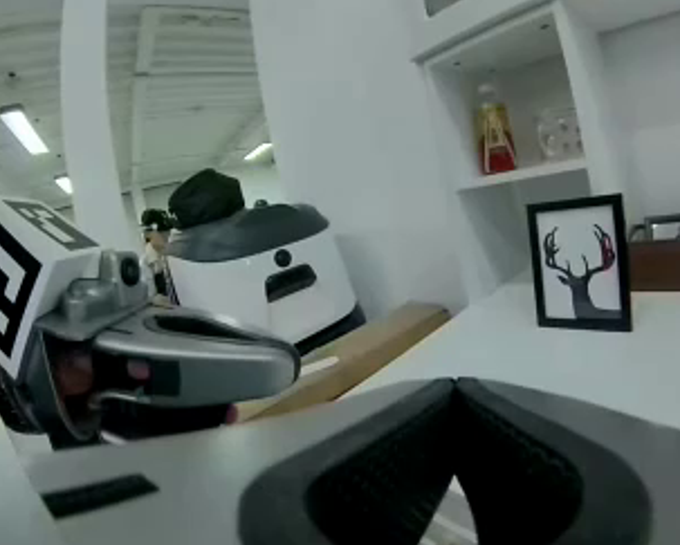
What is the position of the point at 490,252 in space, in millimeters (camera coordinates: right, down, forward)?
(307, -37, 656)

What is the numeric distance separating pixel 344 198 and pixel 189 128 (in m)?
3.422

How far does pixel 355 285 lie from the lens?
1422 mm

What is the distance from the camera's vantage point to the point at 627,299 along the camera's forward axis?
1.175 feet

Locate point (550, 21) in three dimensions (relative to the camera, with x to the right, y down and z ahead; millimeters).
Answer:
(295, -386, 358)

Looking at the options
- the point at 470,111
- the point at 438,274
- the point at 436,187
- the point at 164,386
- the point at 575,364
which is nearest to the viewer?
the point at 164,386

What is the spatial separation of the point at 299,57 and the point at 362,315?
1.095 m

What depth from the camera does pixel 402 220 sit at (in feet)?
3.451

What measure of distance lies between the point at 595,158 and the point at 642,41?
32.9 cm

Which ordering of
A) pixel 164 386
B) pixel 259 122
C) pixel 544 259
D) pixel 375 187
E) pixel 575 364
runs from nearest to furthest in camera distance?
pixel 164 386
pixel 575 364
pixel 544 259
pixel 375 187
pixel 259 122

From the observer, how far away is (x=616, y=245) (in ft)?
1.175

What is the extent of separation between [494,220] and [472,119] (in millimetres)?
222

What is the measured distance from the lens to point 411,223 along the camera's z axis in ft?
3.346

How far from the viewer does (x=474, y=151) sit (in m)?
0.616

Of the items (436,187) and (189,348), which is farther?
(436,187)

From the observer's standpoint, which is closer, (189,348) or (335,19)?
(189,348)

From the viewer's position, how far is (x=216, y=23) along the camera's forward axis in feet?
7.526

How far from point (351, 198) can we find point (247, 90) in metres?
3.015

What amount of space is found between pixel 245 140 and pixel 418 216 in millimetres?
3732

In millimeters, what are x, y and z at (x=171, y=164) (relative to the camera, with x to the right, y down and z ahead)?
(-2238, -1300, 4381)

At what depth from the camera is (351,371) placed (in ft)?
2.663

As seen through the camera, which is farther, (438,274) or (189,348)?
(438,274)

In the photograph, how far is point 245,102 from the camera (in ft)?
12.313
